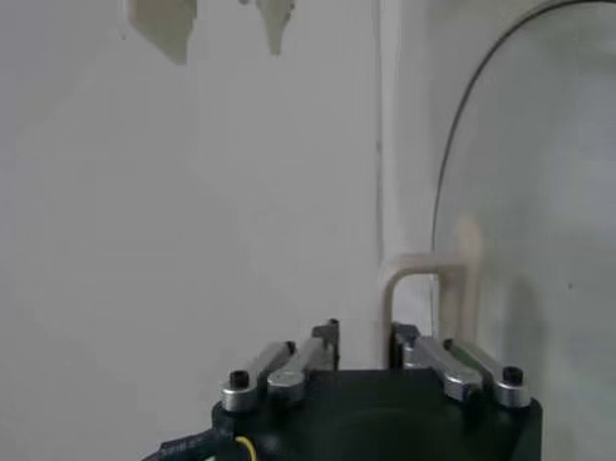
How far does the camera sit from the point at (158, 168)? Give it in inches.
21.5 in
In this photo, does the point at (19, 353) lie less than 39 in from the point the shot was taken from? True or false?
true
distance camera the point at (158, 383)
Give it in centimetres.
57.8 cm
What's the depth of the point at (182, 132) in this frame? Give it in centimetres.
54.3 cm
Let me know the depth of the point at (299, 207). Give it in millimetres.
559 mm
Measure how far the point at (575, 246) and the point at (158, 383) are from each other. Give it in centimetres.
55.6 cm
